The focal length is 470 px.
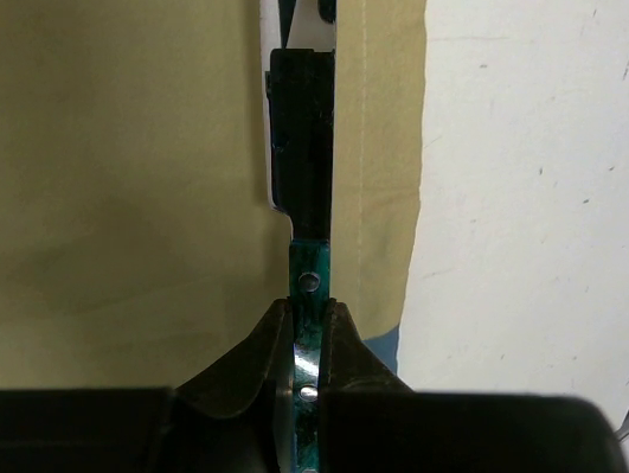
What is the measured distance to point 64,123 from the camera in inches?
4.15

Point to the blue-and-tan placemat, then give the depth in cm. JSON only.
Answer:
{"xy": [113, 148], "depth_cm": 11.3}

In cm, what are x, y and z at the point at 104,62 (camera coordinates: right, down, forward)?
(-4.6, -3.8, 10.5)

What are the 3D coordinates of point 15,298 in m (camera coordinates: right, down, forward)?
(-0.073, 0.015, 0.115)

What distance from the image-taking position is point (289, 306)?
0.440 feet

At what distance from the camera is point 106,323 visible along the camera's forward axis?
5.09 inches

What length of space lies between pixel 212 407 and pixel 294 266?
0.065 metres

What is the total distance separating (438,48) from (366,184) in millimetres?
50

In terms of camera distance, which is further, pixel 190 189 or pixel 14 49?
pixel 190 189

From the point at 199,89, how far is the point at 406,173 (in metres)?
0.077

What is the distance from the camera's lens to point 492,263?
218mm

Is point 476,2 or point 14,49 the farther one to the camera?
point 476,2

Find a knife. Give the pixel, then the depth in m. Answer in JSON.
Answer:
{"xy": [301, 148], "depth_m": 0.118}

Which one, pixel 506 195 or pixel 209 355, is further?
pixel 506 195

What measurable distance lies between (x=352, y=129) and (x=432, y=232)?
2.53 inches

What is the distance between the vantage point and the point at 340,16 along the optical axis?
0.128m

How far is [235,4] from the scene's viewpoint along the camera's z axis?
11.4 cm

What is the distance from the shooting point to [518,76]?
17.6 centimetres

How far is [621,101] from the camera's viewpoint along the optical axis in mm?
219
